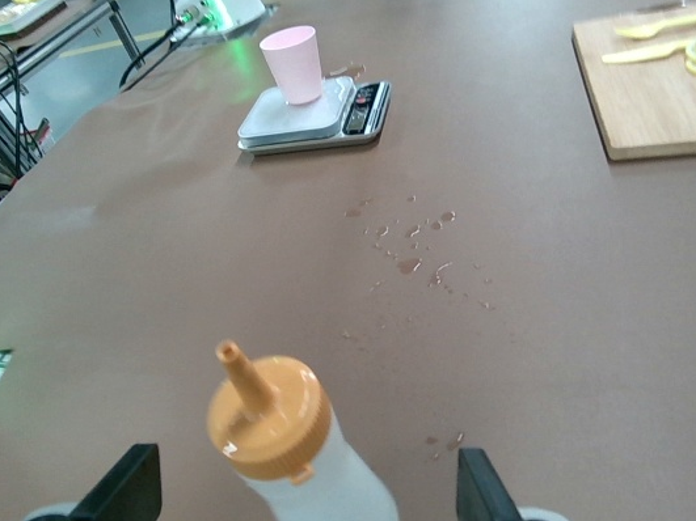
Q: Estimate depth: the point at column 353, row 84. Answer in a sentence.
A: Looking through the camera, the point at column 353, row 84 is about 29.5 inches away.
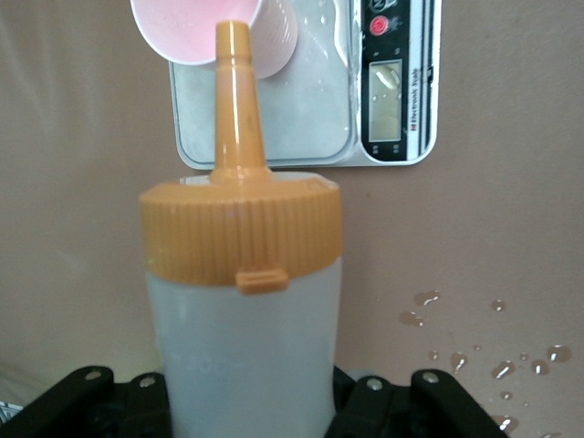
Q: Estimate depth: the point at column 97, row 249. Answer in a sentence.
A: Looking through the camera, the point at column 97, row 249 is about 15.2 inches away.
